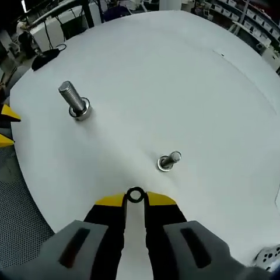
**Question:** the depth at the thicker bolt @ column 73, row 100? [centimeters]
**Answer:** ~14.4 centimeters.

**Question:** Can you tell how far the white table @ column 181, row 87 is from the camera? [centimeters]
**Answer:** ~20.3 centimeters.

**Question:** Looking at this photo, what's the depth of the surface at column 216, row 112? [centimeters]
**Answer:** ~18.8 centimeters.

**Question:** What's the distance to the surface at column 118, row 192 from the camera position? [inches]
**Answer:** ~5.9 inches.

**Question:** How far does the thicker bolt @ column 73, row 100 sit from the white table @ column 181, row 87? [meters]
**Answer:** ~0.181 meters.

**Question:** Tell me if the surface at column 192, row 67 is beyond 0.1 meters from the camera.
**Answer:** Yes.

